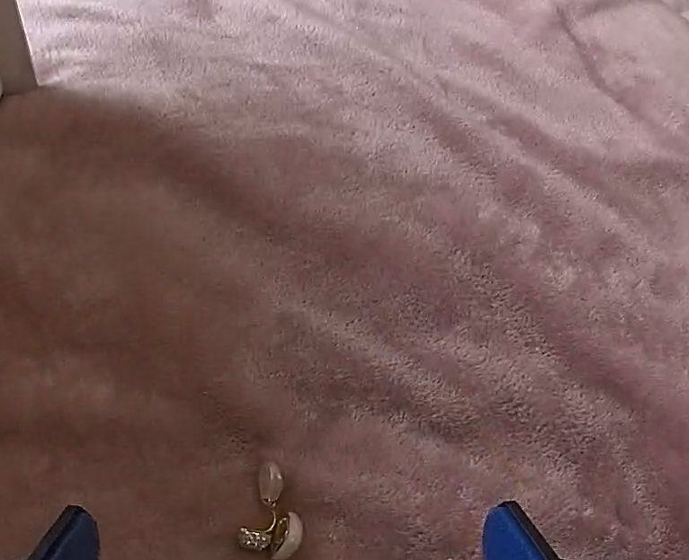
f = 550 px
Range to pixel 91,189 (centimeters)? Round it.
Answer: 20
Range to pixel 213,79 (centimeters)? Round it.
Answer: 24
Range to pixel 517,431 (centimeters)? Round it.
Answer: 16
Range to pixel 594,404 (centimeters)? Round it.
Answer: 17
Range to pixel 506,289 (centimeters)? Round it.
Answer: 19
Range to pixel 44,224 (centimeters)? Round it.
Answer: 19
